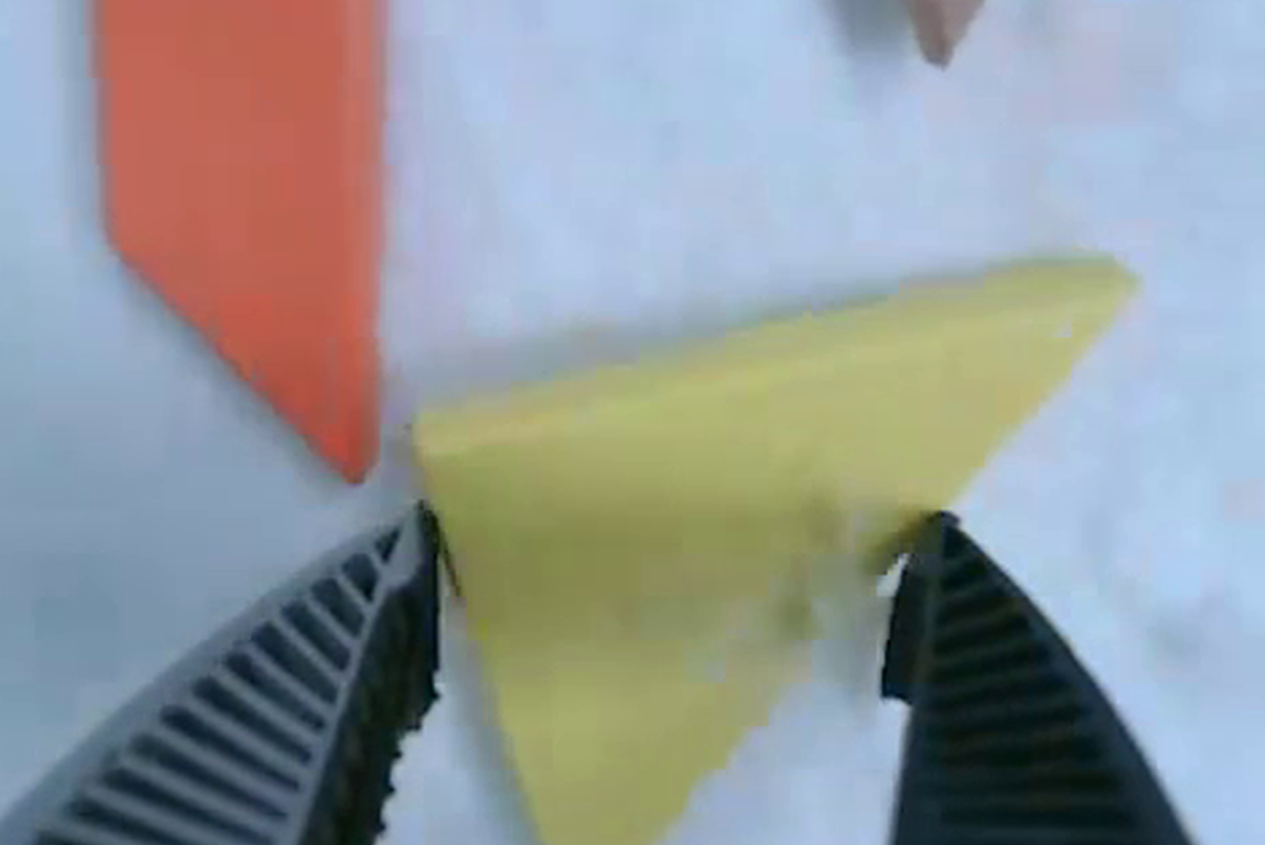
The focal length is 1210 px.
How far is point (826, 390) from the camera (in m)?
0.114
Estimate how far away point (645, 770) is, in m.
0.131
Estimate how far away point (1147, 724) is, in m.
0.139
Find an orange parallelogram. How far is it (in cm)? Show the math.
Pixel: (244, 206)
Opposite edges: (97, 90), (388, 80)
Apparent size = √((388 − 97)² + (90 − 80)²) = 291 px
Real size ≈ 2.8 cm
Distance from the camera = focal length × real size / apparent size = 1210 × 2.8 / 291 = 11.6 cm
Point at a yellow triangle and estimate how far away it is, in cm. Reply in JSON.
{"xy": [726, 473], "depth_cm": 11.7}
